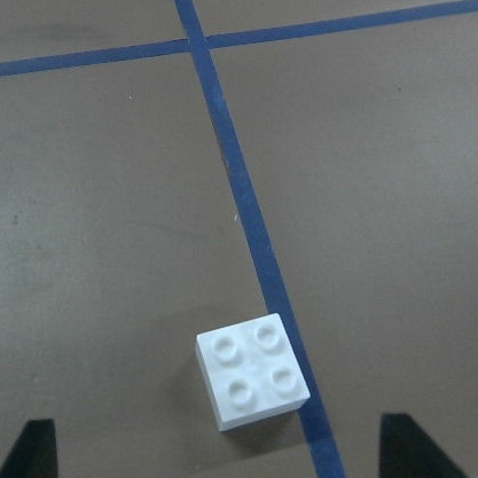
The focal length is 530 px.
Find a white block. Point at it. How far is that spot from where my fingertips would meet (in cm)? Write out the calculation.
Where the fingertips would meet: pixel (214, 430), depth ≈ 16.0 cm
White block: pixel (253, 376), depth ≈ 18.5 cm
Ahead = object depth - fingertip depth = 18.5 - 16.0 = 2.5 cm
Right of the fingertips ≈ 1.5 cm
Down from the fingertips ≈ -1.0 cm
Straight-line distance = √(ahead² + right² + down²) = √(2.5² + 1.5² + (-1.0)²) = 3.1 cm
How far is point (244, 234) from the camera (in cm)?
23.6
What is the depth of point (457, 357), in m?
0.21
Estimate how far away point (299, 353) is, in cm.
21.0
